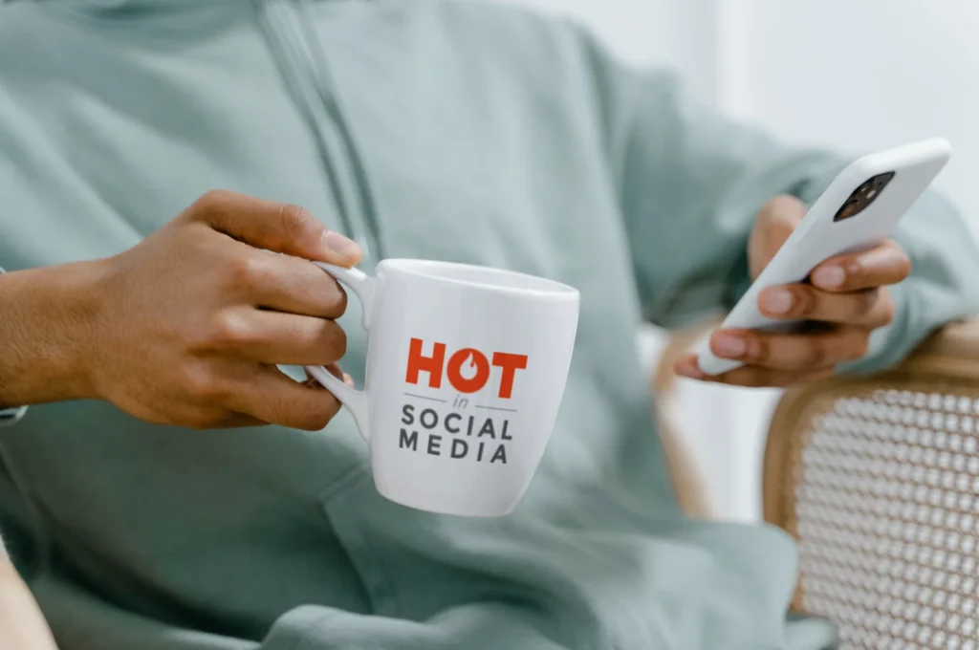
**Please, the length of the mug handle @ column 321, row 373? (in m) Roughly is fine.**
0.07

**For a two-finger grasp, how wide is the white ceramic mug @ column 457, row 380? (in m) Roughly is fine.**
0.10

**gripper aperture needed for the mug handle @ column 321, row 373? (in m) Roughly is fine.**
0.03

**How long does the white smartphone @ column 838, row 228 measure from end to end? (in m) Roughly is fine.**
0.15

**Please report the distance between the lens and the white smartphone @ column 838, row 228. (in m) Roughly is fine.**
0.61

